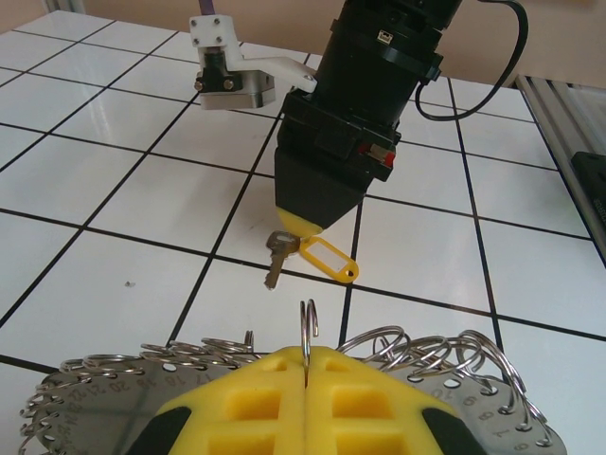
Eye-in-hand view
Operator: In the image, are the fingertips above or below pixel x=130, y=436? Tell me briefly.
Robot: In the image, the fingertips are above pixel x=130, y=436.
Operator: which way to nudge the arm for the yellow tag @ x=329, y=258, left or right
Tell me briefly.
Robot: For the yellow tag @ x=329, y=258, it's right.
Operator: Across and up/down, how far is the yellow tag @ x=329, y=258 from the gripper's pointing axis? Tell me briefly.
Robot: You'd move 1.8 cm to the right and 6.9 cm down.
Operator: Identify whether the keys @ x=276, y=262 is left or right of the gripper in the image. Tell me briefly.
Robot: Should be left.
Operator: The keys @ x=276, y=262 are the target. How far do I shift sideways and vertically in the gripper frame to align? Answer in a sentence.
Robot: The gripper should go 2.0 cm to the left and 6.9 cm down.
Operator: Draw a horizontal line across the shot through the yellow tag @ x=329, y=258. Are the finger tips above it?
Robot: No.
